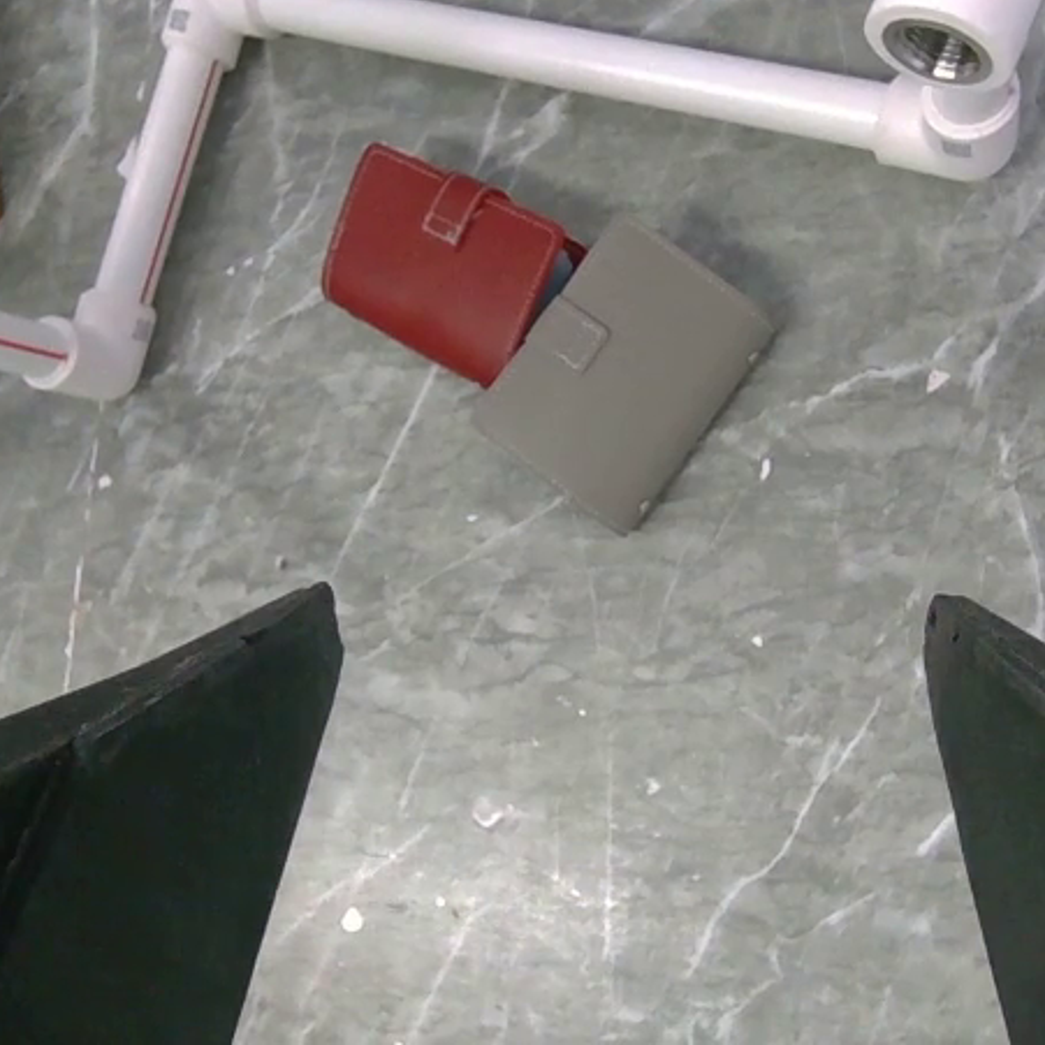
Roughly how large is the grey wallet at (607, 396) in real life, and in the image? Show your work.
Real size ≈ 10.0 cm
Opposite edges: (548, 476), (703, 268)
Size in the image = √((703 - 548)² + (476 - 268)²) = 259 px
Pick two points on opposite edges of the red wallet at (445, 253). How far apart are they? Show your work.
Real size ≈ 7.4 cm
Opposite edges: (399, 339), (483, 187)
Size in the image = √((483 - 399)² + (339 - 187)²) = 174 px
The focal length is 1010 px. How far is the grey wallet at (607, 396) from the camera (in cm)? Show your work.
Distance from the camera = focal length × real size / size in the image = 1010 × 10.0 / 259 = 39.0 cm
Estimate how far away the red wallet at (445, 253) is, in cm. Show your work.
Distance from the camera = focal length × real size / size in the image = 1010 × 7.4 / 174 = 43.0 cm
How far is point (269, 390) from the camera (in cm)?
47.2
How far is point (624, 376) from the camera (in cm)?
39.0
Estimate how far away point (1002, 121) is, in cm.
34.5
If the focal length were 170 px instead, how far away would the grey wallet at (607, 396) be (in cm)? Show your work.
Distance from the camera = focal length × real size / size in the image = 170 × 10.0 / 259 = 6.6 cm
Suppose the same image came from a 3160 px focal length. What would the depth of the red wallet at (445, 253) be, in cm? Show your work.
Distance from the camera = focal length × real size / size in the image = 3160 × 7.4 / 174 = 134.4 cm
